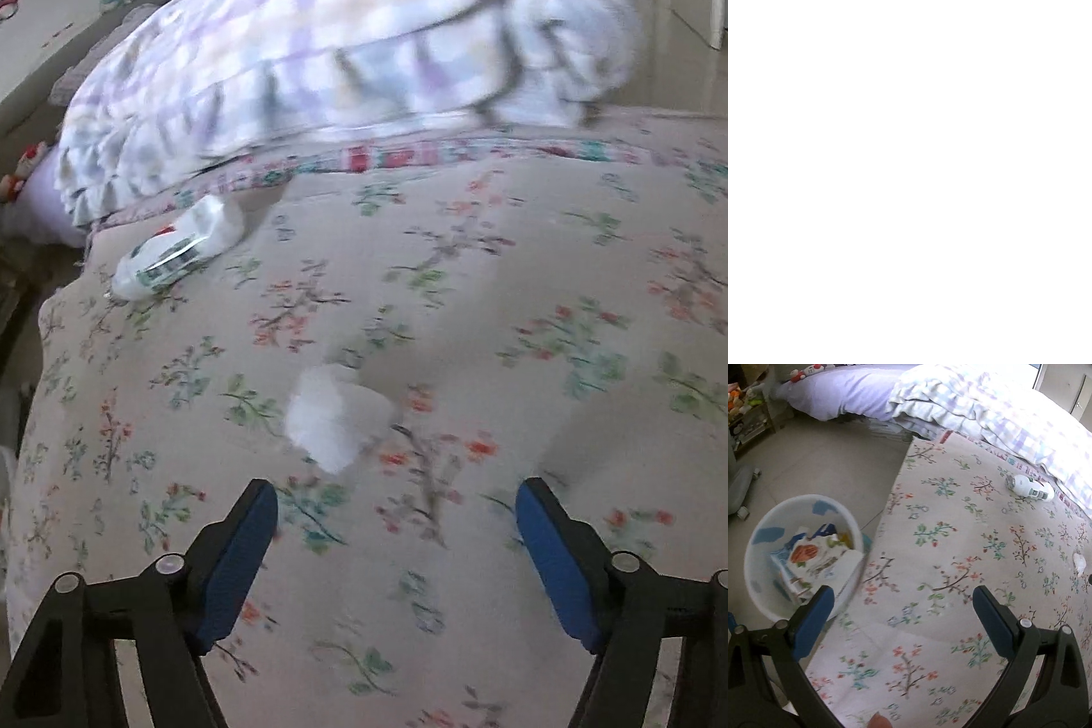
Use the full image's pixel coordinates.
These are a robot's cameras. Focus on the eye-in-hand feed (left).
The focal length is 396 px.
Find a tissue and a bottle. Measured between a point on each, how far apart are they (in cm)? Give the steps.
Tissue: at (331, 422), depth ≈ 13.9 cm
Bottle: at (182, 246), depth ≈ 20.7 cm
Offset in the image plane ≈ 14.7 cm
Depth offset = 20.7 - 13.9 = 6.8 cm
Distance = sqrt(offset in the image plane^2 + depth offset^2) = sqrt(14.7^2 + 6.8^2) = 16.2 cm
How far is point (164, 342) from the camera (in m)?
0.215
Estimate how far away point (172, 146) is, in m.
0.236
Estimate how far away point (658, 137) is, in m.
0.176
